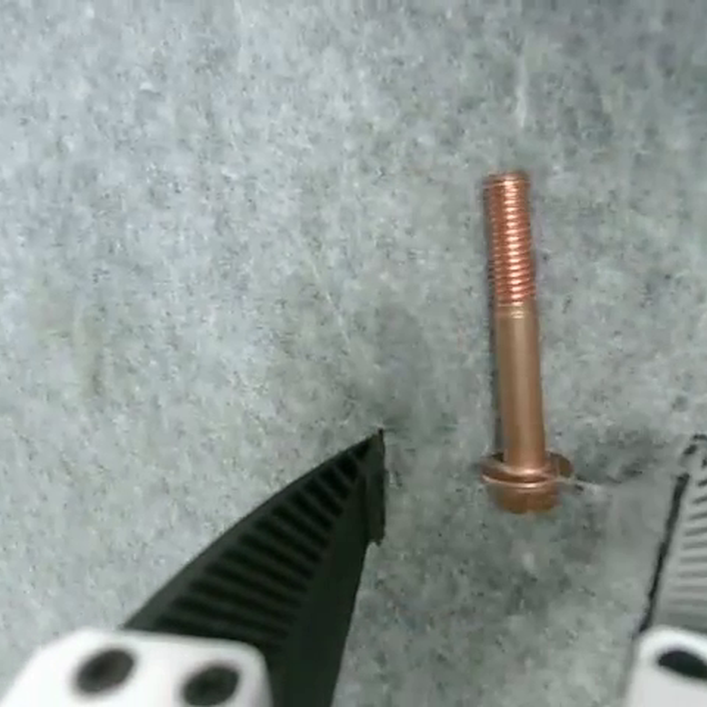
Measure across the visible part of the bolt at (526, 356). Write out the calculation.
Actual span ≈ 8.0 cm
Opposite edges: (526, 177), (526, 511)
Span in the image = 511 − 177 = 334 px
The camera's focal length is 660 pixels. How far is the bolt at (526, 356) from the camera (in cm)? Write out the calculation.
Depth = focal length × actual span ÷ span in the image = 660 × 8.0 ÷ 334 = 15.8 cm
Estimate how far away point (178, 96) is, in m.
0.20
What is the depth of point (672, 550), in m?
0.09
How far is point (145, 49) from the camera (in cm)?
19.8
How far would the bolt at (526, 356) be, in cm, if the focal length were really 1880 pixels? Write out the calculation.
Depth = focal length × actual span ÷ span in the image = 1880 × 8.0 ÷ 334 = 45.0 cm
